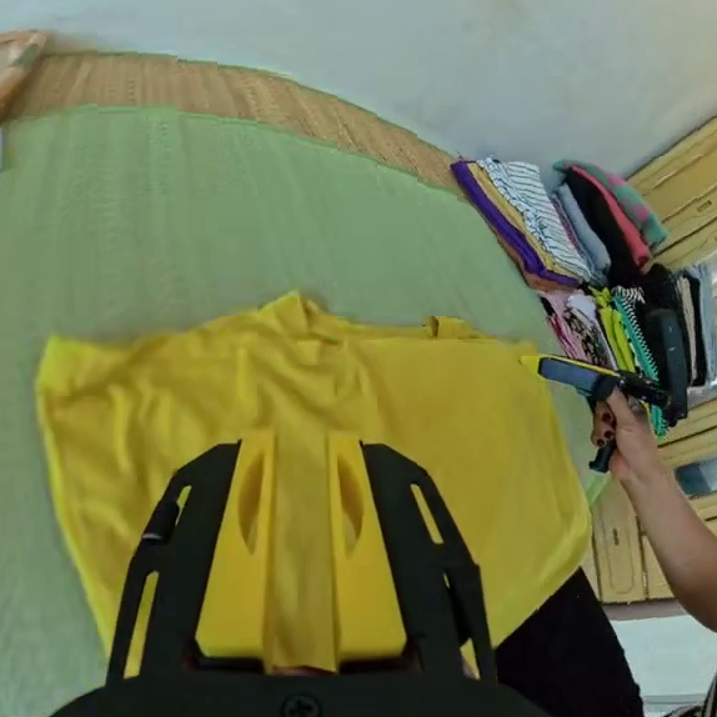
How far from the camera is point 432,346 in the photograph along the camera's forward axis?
1.598ft

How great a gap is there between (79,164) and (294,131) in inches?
15.86

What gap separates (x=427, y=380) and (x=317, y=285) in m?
0.18

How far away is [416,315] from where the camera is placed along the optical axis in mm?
524

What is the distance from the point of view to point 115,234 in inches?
12.16

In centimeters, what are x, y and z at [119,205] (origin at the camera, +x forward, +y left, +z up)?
(32.8, 25.4, 18.9)

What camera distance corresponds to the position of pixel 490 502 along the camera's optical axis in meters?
0.42

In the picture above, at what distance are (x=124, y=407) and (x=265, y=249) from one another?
10.16 inches

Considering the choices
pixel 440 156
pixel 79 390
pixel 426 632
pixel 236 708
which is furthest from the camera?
pixel 440 156

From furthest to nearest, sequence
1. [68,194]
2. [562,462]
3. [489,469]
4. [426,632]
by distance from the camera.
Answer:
[562,462], [489,469], [68,194], [426,632]

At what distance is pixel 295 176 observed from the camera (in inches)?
20.87

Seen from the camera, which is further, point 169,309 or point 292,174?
point 292,174

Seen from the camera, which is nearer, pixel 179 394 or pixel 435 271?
pixel 179 394

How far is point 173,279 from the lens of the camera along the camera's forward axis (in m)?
0.32

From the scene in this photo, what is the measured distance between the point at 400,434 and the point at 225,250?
0.925ft

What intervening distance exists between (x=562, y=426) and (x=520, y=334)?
0.21 metres

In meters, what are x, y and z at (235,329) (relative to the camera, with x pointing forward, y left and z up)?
(0.328, 0.116, 0.031)

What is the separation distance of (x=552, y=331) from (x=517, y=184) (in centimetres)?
46.3

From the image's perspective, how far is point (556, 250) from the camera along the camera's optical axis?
0.90 m

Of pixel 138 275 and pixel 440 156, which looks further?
pixel 440 156

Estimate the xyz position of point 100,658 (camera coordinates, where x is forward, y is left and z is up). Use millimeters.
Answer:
(133, 171, -193)

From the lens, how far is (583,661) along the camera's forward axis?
354mm

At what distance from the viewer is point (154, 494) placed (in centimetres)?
21.1
